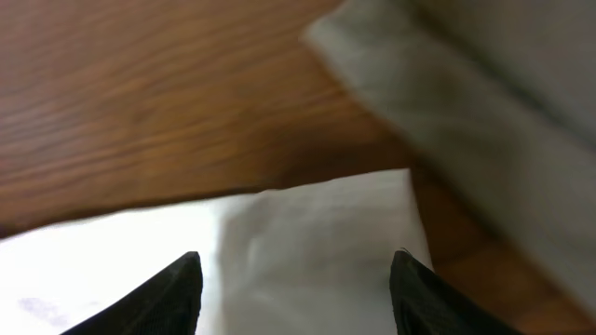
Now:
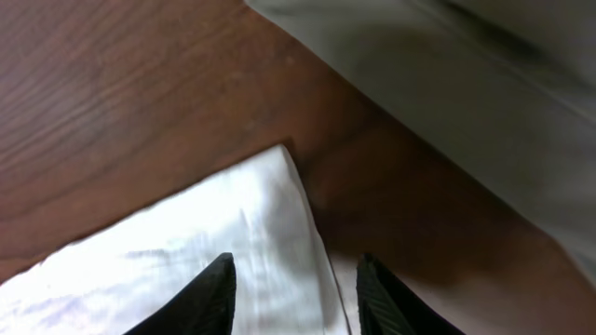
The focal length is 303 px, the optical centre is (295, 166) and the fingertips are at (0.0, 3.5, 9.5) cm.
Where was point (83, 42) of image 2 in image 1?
[131, 81]
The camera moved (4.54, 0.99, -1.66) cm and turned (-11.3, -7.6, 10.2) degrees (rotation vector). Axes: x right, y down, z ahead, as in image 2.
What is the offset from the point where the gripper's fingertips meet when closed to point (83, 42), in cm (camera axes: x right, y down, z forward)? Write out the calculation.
In image 1: (131, 81)
Lens distortion: small
Corrected for the turn = (131, 81) rotated by (11.3, 7.6, -10.2) degrees = (153, 48)
Shift in x = 153 - 83 = 70 px
Pixels from centre = 153 - 295 = -142 px
Depth = (focal length × move right - pixels from centre × move ahead) / shift = (303 × 4.54 - (-142) × (-1.66)) / 70 = (1375.62 - 235.72) / 70 = 1139.9 / 70 = 16.3 cm
Right of the camera ≈ -11.6 cm
Down from the camera ≈ -6.8 cm
Offset = (right, down, depth) - fingertips = (-11.6, -6.8, 16.3) - (0.0, 3.5, 9.5) = (-11.6, -10.3, 6.8) cm
Between the fingers? no
